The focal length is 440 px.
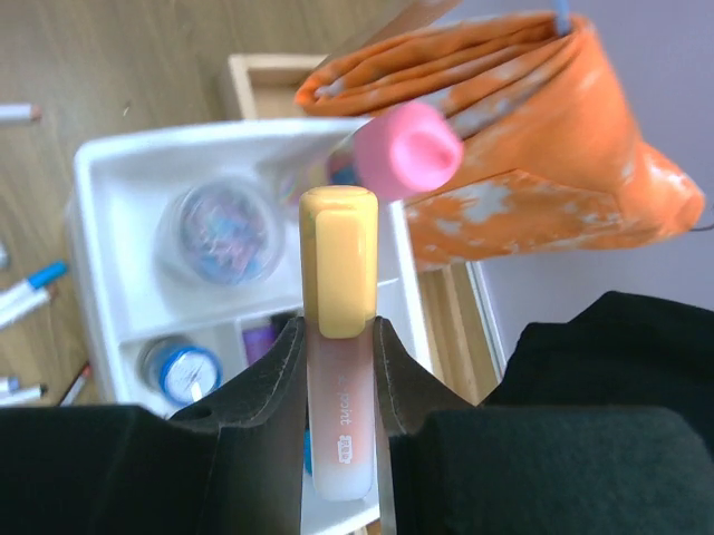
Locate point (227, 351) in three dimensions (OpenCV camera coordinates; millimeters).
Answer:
(-77, 47, 252)

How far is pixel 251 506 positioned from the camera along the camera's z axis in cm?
6.8

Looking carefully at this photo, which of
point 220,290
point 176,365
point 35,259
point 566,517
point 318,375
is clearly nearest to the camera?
point 566,517

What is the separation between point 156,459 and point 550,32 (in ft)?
0.814

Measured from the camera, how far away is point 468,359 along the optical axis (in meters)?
0.641

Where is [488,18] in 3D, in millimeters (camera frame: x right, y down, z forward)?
(70, -138, 237)

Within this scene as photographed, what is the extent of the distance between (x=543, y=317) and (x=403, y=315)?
444 mm

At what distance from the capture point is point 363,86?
30.3 cm

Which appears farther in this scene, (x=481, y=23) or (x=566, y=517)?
(x=481, y=23)

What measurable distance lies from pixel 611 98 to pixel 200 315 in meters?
0.263

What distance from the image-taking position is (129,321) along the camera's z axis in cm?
23.4

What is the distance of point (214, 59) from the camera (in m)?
0.480

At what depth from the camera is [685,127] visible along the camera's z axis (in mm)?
444

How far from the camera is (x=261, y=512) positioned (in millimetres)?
74

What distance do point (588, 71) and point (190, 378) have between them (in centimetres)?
24.3

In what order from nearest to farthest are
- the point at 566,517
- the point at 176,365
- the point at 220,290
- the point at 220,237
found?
the point at 566,517, the point at 176,365, the point at 220,237, the point at 220,290

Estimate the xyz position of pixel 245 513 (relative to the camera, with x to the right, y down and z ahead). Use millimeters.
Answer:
(-18, 38, 67)

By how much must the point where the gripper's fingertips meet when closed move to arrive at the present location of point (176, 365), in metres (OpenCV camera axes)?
(-0.075, 0.023, 0.044)

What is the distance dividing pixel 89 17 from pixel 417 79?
1.154ft

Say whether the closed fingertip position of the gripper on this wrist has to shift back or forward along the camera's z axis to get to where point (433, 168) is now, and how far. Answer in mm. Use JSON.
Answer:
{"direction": "forward", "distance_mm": 53}

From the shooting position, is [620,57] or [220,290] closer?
[220,290]

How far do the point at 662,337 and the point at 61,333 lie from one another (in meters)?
0.490

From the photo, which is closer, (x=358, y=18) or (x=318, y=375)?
(x=318, y=375)

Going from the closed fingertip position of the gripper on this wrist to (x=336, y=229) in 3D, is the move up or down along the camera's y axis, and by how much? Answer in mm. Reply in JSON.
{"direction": "up", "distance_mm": 31}

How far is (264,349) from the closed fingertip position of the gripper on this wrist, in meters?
0.138

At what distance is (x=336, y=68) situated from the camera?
31.6 cm

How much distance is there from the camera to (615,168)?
27.8cm
